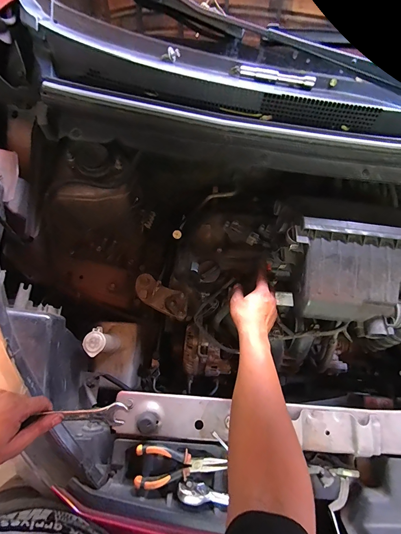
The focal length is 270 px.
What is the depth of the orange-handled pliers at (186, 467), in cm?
45.3
